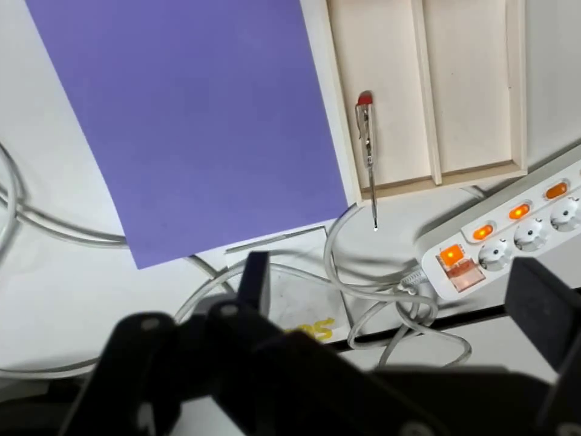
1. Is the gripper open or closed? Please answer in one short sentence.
The gripper is open.
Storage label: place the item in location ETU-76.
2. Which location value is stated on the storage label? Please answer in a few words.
Location ETU-76
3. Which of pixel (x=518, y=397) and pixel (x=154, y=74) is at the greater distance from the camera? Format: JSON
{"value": "pixel (x=154, y=74)"}
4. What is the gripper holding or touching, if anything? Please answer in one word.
Nothing
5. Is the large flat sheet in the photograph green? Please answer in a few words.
No, it is purple.
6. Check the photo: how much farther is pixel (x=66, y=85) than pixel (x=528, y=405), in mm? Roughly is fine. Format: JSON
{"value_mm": 382}
